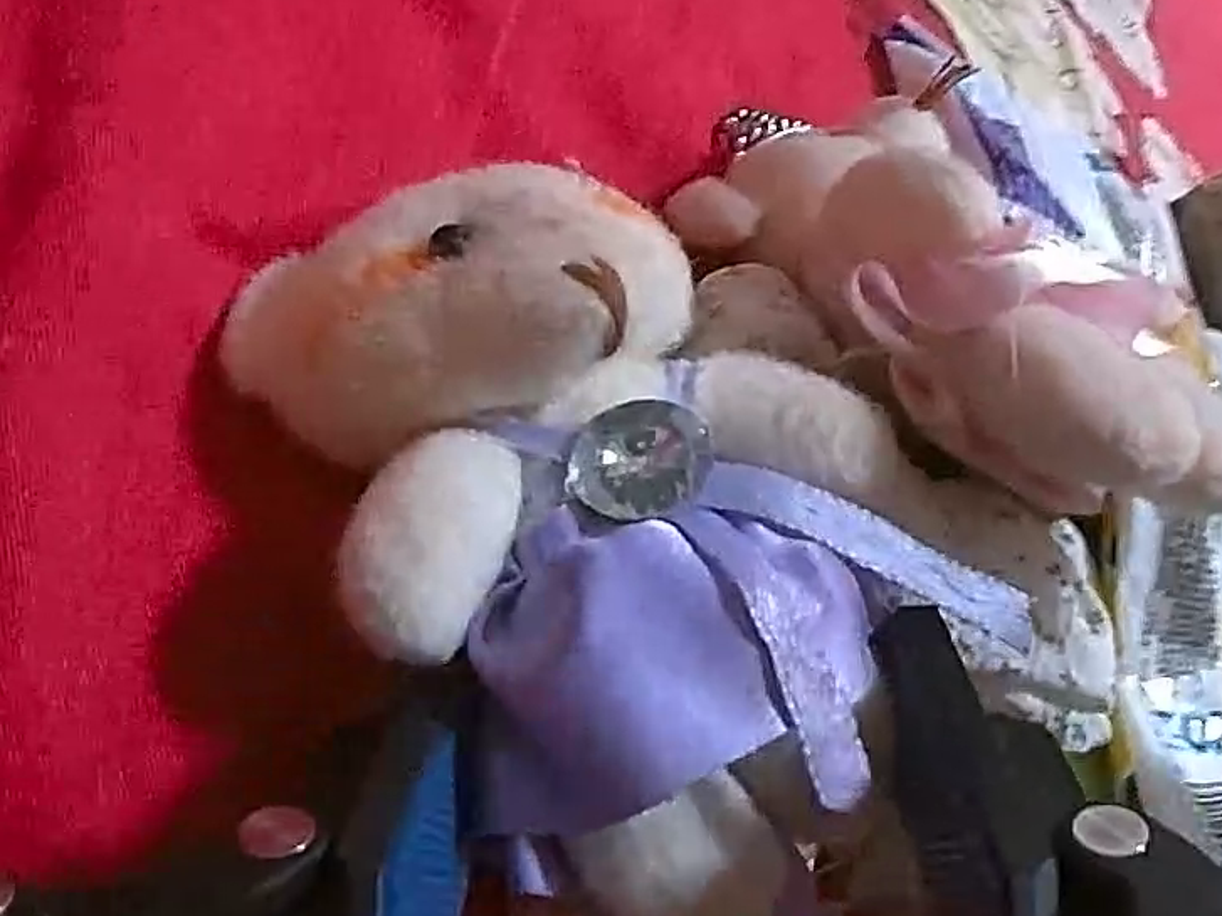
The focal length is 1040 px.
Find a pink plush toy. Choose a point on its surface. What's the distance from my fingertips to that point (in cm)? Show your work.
Where the fingertips would meet: at (697, 635), depth: about 13.1 cm
Pink plush toy: at (1041, 363), depth: about 11.7 cm
Ahead = object depth - fingertip depth = 11.7 - 13.1 = -1.4 cm
Right of the fingertips: about 4.0 cm
Down from the fingertips: about -3.5 cm
Straight-line distance = sqrt(ahead^2 + right^2 + down^2) = sqrt((-1.4)^2 + 4.0^2 + (-3.5)^2) = 5.5 cm
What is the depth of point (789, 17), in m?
0.24
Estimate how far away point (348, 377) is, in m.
0.11
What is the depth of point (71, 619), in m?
0.10
